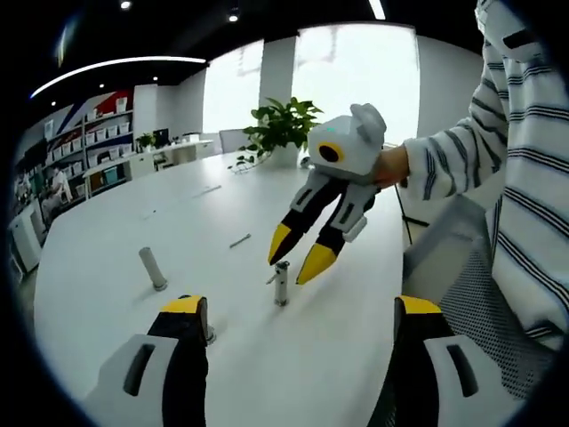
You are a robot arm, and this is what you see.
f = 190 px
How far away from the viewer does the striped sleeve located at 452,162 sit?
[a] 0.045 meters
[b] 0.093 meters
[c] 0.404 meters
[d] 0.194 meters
[d] 0.194 meters

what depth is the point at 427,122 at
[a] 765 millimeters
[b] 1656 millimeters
[b] 1656 millimeters

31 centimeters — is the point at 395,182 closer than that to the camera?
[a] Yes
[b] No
[a] Yes

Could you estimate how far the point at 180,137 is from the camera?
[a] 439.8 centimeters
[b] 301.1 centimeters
[b] 301.1 centimeters

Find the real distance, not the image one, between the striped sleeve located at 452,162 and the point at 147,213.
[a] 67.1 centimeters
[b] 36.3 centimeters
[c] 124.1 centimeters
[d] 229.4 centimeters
[a] 67.1 centimeters

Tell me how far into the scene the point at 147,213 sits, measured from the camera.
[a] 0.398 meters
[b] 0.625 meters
[a] 0.398 meters

